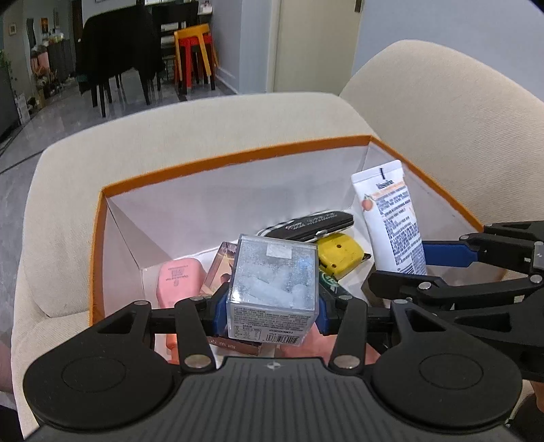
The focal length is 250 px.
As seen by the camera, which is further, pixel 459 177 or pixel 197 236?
pixel 459 177

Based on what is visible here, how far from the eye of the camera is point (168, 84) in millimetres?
2110

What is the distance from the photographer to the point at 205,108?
1.345ft

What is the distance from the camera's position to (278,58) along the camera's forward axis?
1.513m

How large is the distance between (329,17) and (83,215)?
76.18 inches

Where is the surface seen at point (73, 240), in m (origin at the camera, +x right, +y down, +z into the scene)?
(-0.278, 0.018, 0.267)

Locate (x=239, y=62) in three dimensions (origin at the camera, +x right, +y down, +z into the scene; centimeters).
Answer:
(-24.7, -112.3, 145.8)

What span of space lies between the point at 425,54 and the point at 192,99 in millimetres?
1878

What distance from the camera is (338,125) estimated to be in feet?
1.440

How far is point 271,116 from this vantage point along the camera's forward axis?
419 mm

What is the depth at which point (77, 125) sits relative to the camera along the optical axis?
60.65 inches

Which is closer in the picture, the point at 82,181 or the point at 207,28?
the point at 82,181

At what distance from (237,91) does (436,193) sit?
5.802 feet

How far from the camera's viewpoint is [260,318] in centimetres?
11.6

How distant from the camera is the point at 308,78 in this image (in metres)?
1.719

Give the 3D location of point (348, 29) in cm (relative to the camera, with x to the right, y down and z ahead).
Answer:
(55.2, -150.5, 144.5)

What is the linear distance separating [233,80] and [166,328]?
195.5cm

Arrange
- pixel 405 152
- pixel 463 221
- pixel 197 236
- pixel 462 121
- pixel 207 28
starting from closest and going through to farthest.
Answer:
pixel 463 221 → pixel 197 236 → pixel 462 121 → pixel 405 152 → pixel 207 28

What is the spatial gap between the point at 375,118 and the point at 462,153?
0.189 metres

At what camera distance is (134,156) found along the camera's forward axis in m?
0.328

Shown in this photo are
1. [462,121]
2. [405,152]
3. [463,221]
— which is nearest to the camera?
[463,221]

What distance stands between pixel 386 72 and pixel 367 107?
0.091 meters
